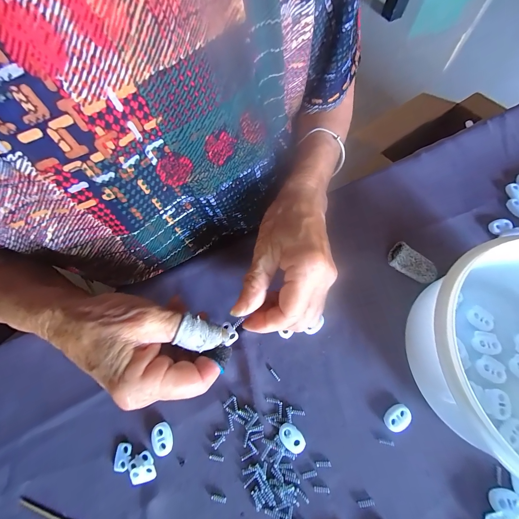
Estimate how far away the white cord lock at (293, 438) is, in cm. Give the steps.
Opposite edges: (280, 426), (303, 450)
Physical size ≈ 2.7 cm
Size in pixels = √((303 − 280)² + (450 − 426)²) = 33 px
Focal length ≈ 250 px
Distance from the camera = focal length × physical size / size in pixels = 250 × 2.7 / 33 = 20.5 cm
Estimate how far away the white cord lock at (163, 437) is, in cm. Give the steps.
Opposite edges: (160, 422), (163, 456)
Physical size ≈ 2.8 cm
Size in pixels = √((163 − 160)² + (456 − 422)²) = 34 px
Distance from the camera = focal length × physical size / size in pixels = 250 × 2.8 / 34 = 20.6 cm
